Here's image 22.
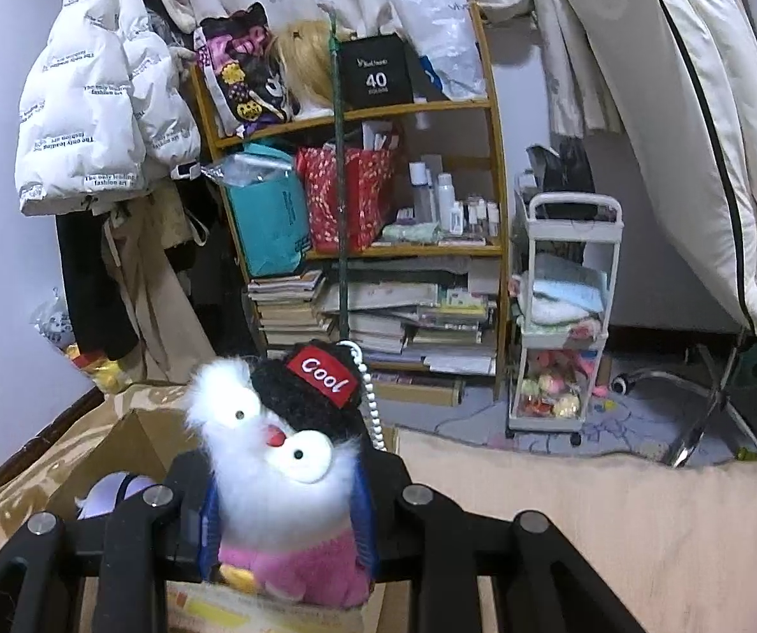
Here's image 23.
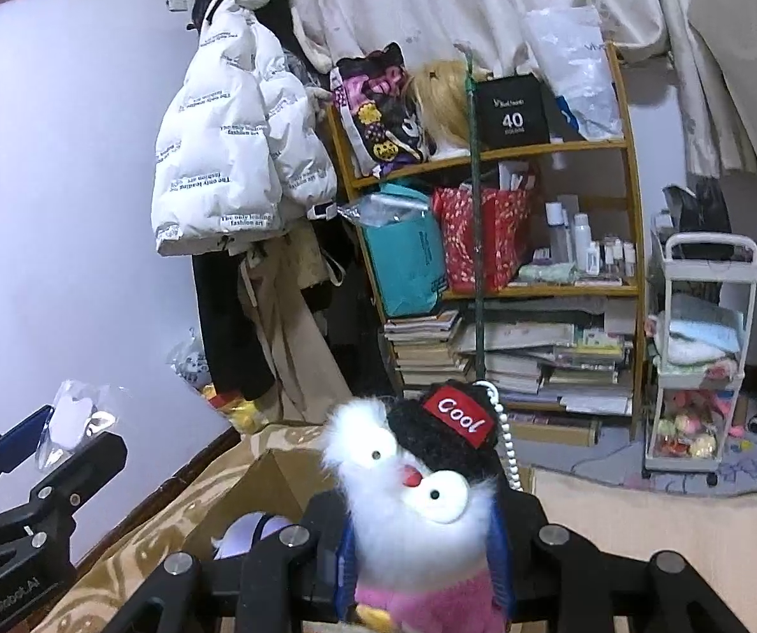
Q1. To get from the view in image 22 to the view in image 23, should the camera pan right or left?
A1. left

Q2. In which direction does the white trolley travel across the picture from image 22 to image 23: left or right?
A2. right

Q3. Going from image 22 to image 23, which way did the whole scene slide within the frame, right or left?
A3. right

